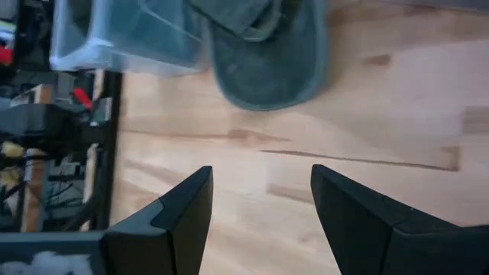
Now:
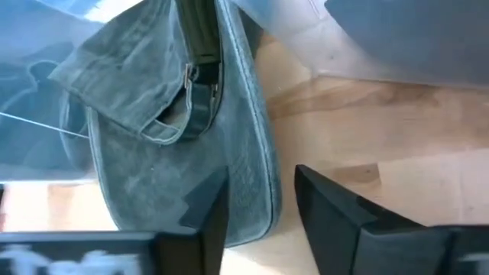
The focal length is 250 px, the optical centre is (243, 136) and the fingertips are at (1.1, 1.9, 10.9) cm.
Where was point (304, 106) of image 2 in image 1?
[355, 17]
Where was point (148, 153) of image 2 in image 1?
[243, 49]
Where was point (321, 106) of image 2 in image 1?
[366, 17]
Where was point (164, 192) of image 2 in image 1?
[253, 75]
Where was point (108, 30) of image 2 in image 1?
out of view
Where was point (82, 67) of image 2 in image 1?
out of view
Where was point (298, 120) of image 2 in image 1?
[350, 26]
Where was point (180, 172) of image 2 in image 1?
[264, 62]
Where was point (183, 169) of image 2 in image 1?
[266, 60]
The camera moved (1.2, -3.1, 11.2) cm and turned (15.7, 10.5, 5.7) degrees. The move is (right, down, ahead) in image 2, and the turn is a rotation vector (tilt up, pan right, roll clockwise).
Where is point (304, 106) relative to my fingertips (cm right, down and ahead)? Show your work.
Match in image 1: (355, 17)
Lens distortion: small, but the shift is too small to rely on once the turn is undone
Estimated depth ≈ 14.9 cm
Right of the camera = (x - centre x) × depth / focal length = (304 - 243) × 14.9 / 250 = 3.6 cm
Down from the camera = (y - centre y) × depth / focal length = (106 - 136) × 14.9 / 250 = -1.8 cm
From the fingertips = (right, down, depth) - fingertips = (3.6, -1.8, 14.9) - (1.1, 1.9, 10.9) = (2.5, -3.7, 4.0) cm
Is that point where the fingertips would close? no
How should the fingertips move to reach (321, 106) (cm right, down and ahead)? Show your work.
Match in image 1: (366, 17)
Lens distortion: small, but the shift is too small to rely on once the turn is undone
Estimated depth ≈ 14.3 cm
Right of the camera = (x - centre x) × depth / focal length = (321 - 243) × 14.3 / 250 = 4.5 cm
Down from the camera = (y - centre y) × depth / focal length = (106 - 136) × 14.3 / 250 = -1.7 cm
From the fingertips = (right, down, depth) - fingertips = (4.5, -1.7, 14.3) - (1.1, 1.9, 10.9) = (3.4, -3.6, 3.4) cm
Is that point where the fingertips would close? no
